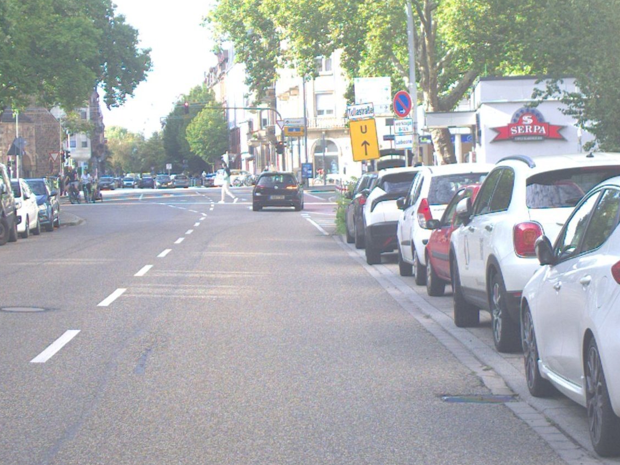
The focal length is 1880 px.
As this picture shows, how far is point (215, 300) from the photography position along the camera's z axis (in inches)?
844

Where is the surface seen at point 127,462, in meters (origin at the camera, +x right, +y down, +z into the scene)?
(-0.94, 1.18, 9.69)

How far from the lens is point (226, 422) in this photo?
1122 cm

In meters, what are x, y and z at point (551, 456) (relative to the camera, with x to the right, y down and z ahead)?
(1.27, 1.17, 9.97)

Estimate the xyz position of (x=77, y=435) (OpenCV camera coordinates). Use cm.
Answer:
(-131, 114, 1060)

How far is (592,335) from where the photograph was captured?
9.35 meters

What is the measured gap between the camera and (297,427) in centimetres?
1105

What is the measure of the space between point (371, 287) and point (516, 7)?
5088 cm

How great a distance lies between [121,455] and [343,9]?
65423 mm

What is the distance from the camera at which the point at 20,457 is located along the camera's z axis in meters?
9.73

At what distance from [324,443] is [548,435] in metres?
1.37

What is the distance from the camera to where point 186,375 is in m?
13.9

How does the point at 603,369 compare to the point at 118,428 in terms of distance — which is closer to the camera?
the point at 603,369

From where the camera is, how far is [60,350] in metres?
15.5

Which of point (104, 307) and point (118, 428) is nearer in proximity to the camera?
point (118, 428)

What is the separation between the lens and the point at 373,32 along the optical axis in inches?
2940

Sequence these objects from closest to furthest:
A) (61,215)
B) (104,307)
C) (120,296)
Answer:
1. (104,307)
2. (120,296)
3. (61,215)

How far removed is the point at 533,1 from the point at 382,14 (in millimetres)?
5914

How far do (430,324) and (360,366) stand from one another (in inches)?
149

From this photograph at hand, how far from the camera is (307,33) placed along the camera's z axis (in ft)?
249

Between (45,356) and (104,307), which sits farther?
(104,307)

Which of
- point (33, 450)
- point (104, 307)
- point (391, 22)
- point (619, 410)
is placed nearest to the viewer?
point (619, 410)

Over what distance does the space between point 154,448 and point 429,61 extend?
65747mm
